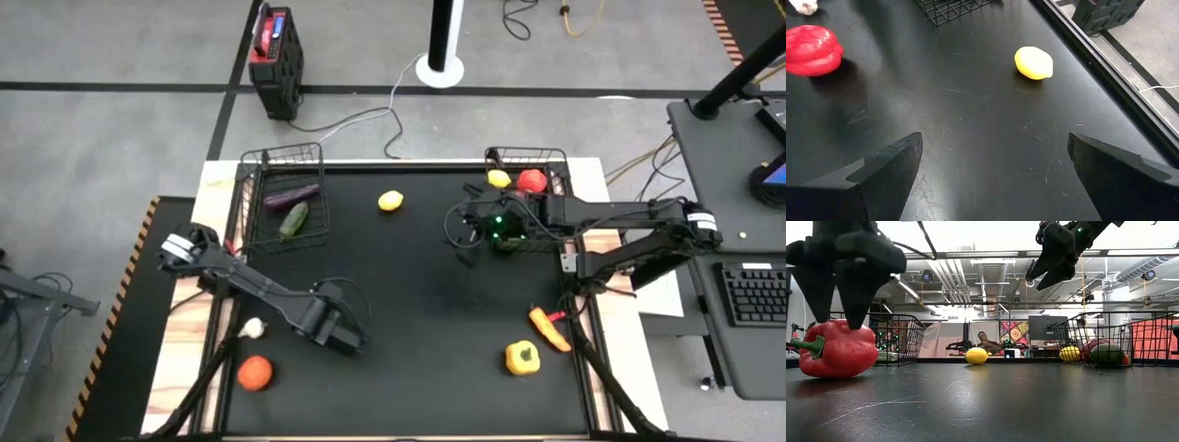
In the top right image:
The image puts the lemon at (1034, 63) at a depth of 32.7cm.
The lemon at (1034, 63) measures 6.1cm across.
